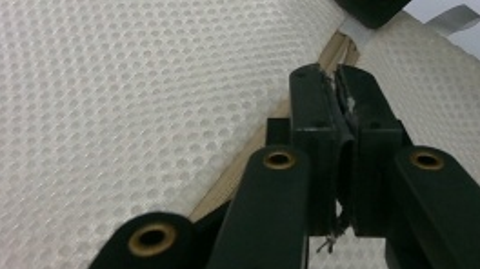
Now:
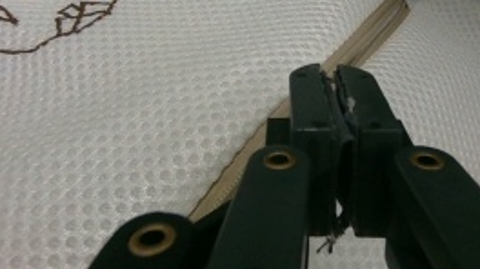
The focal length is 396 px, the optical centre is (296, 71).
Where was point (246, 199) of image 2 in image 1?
on the gripper
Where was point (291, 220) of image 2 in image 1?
on the gripper
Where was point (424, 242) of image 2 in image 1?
on the gripper
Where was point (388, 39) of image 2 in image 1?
hidden
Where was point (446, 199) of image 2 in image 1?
on the gripper
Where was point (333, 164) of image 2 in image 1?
on the gripper
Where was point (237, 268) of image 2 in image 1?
on the gripper
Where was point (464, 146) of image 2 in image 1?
hidden
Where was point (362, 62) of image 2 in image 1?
hidden
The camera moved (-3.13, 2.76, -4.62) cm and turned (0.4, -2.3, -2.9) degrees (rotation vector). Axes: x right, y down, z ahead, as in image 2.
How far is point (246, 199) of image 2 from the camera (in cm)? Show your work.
In image 1: it moves with the camera, so can't triangulate
Estimated depth ≈ 6.3 cm
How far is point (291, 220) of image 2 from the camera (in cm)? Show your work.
In image 1: it moves with the camera, so can't triangulate
Estimated depth ≈ 5.8 cm
